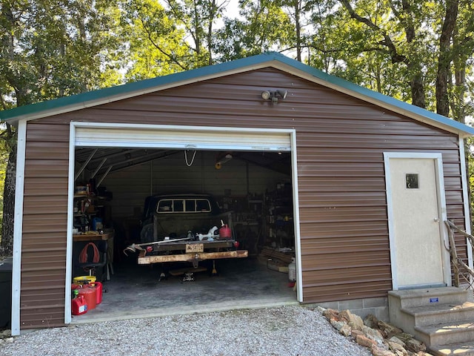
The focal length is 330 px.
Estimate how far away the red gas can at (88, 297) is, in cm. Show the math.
Edge pixels: (87, 284), (87, 310)
Real size ~ 37.3 cm
Size in pixels = 310 - 284 = 26 px
Distance from the camera = focal length * real size / size in pixels = 330 * 37.3 / 26 = 473.4 cm
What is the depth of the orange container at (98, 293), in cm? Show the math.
Edge pixels: (96, 281), (100, 303)
Real size ~ 34.2 cm
Size in pixels = sqrt((100 - 96)**2 + (303 - 281)**2) = 22 px
Distance from the camera = focal length * real size / size in pixels = 330 * 34.2 / 22 = 513.0 cm
